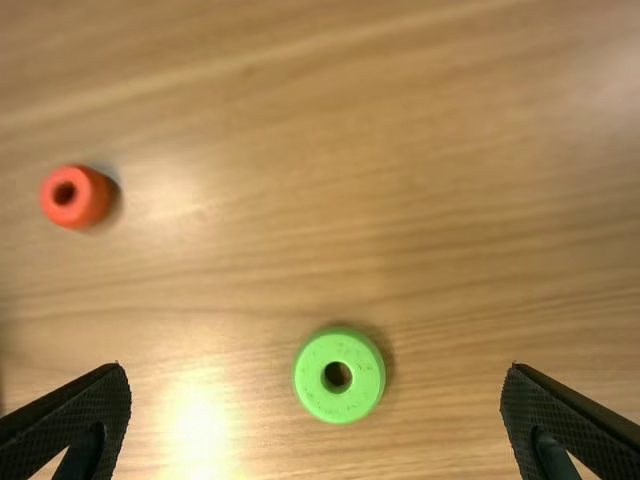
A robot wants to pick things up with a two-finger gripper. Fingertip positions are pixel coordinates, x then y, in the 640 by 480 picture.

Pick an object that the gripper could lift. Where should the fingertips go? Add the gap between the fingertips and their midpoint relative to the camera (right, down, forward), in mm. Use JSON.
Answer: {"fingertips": [[281, 349], [401, 394]], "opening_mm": 74, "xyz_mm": [16, 77, 229]}

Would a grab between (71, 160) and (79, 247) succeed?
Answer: Yes

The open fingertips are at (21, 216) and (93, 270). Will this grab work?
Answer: No

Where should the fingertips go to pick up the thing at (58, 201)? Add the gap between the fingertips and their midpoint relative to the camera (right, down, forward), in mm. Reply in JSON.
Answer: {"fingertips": [[66, 244], [102, 156]], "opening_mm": 66, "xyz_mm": [-159, -29, 267]}

